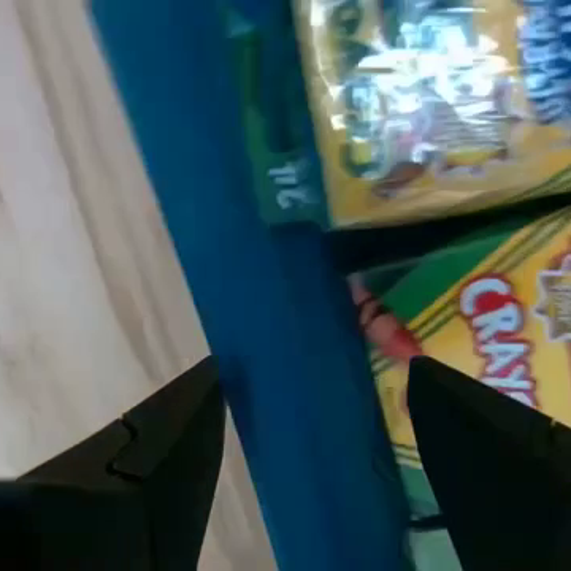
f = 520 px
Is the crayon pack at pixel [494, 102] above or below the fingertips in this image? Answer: Above
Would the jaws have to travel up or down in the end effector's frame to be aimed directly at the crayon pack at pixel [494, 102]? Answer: Up
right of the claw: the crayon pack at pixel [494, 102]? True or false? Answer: True
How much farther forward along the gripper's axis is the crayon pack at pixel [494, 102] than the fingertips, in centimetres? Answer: Approx. 1.8 cm
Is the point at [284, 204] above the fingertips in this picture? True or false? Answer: True
